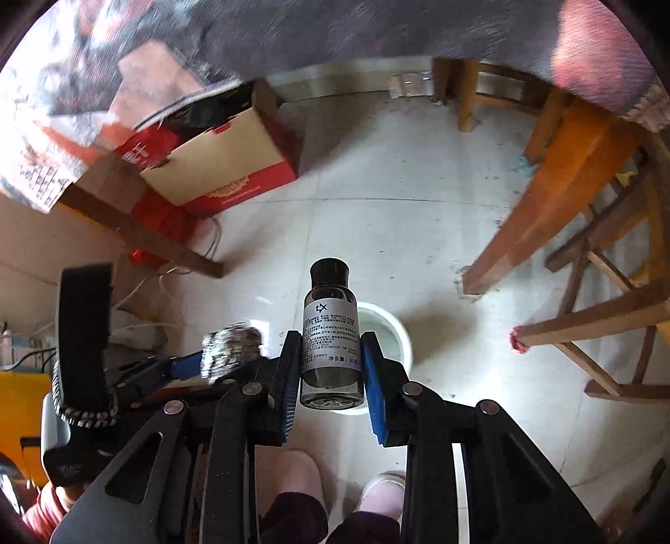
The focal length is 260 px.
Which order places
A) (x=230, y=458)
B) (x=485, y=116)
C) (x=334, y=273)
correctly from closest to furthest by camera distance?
(x=230, y=458) → (x=334, y=273) → (x=485, y=116)

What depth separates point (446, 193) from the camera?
1.923 feet

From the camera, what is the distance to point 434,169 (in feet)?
2.01

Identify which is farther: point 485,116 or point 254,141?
point 485,116

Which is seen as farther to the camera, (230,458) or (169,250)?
(169,250)

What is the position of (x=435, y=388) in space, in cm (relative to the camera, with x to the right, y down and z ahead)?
(23.0, 23.8, 47.9)

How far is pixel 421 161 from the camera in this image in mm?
629

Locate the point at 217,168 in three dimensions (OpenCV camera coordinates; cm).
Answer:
(-28.5, -28.1, 58.4)

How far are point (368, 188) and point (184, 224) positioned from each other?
58.9 centimetres

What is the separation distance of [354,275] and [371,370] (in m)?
0.51

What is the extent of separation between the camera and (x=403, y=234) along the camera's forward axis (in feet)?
1.93

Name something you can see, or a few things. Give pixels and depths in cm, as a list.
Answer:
- small dark bottle (331, 335): 10.4 cm

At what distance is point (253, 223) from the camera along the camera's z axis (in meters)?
0.71

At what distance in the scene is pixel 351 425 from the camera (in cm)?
50.2

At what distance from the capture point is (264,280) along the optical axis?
0.65 m

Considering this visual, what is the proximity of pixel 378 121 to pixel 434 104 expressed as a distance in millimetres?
220

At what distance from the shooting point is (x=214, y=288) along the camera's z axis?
27.20 inches

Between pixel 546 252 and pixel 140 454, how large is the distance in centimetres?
74.9
